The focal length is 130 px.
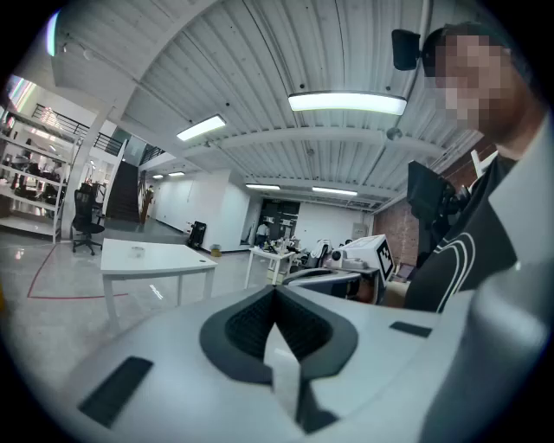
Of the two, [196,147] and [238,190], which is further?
[238,190]

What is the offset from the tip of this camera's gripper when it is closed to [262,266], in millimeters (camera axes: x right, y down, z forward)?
(-455, 1339, 3794)

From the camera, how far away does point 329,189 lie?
127.53 inches

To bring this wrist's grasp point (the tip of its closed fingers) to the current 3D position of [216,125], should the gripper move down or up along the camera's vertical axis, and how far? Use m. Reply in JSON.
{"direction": "up", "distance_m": 1.474}

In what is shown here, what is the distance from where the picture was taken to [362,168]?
2.51 m

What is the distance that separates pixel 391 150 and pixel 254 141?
8.201 ft

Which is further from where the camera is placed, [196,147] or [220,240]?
[220,240]

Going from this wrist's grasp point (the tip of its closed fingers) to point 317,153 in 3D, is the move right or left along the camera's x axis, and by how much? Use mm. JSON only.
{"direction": "right", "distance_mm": 827}

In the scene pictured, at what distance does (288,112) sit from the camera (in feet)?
5.30

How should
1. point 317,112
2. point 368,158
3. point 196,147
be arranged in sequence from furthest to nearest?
point 196,147 > point 368,158 > point 317,112

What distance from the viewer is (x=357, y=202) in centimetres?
416.5

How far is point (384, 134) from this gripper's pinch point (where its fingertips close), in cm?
241.2

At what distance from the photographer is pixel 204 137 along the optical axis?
2.45 metres

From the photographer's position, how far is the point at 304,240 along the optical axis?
15.155 feet

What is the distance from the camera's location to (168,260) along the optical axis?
0.75m

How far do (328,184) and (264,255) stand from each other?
2820 mm

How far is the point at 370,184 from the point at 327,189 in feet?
4.21

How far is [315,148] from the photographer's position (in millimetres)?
2325

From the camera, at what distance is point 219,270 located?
2.85 meters

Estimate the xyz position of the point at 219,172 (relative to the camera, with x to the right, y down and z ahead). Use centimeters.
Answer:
(-196.3, -165.8, 408.4)

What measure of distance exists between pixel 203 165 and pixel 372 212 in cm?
614.2

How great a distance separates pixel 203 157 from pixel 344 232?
17.081 ft

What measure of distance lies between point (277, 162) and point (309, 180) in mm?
1175

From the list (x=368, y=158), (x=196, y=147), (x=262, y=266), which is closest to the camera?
(x=368, y=158)

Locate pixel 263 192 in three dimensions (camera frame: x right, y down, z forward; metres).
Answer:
(-0.525, -1.113, 4.964)

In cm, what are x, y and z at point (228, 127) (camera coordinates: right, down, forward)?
(-92.6, -180.4, 211.3)

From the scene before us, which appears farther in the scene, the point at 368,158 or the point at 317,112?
the point at 368,158
